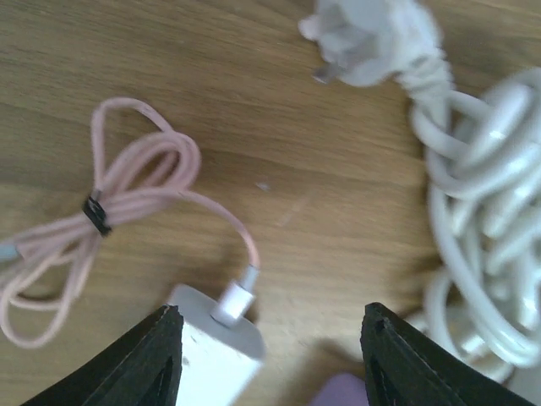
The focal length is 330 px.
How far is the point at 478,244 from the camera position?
0.423 ft

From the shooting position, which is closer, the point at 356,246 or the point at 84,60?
the point at 84,60

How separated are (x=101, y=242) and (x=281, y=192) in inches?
2.95

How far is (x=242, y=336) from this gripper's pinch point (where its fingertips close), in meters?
0.04

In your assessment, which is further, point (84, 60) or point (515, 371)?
point (515, 371)

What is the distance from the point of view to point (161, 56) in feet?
0.40

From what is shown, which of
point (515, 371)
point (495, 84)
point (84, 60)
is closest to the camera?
point (84, 60)

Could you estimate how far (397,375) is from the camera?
0.07m

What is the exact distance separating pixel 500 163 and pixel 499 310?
0.197 ft

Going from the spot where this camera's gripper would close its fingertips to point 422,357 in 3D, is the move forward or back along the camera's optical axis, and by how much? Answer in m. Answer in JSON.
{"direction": "back", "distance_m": 0.033}

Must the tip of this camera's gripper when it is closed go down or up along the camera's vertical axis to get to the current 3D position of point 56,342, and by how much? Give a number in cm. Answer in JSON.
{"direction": "down", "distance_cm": 2.3}

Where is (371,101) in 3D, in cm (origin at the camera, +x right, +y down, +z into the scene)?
(4.2, -4.3, 13.4)

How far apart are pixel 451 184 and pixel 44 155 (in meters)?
0.15

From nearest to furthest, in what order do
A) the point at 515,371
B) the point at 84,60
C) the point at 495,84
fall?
the point at 84,60
the point at 495,84
the point at 515,371

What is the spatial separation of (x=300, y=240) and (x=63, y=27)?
0.388ft

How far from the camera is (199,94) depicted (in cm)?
12.5

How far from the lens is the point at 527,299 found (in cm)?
12.0

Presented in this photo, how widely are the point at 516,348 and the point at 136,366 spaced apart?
0.439ft

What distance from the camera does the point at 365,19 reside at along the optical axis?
0.10 m

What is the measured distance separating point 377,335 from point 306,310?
6.7cm

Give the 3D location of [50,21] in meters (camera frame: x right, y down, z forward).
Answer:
(-0.076, -0.064, 0.114)

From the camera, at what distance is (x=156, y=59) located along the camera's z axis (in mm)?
121

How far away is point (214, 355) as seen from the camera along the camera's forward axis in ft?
0.39

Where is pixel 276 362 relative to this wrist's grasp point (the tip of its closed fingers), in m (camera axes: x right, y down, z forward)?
(0.003, 0.037, 0.056)

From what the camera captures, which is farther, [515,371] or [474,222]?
[515,371]

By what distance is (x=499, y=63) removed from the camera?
0.14 metres

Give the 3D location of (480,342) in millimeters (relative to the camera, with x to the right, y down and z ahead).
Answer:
(85, 55, 132)
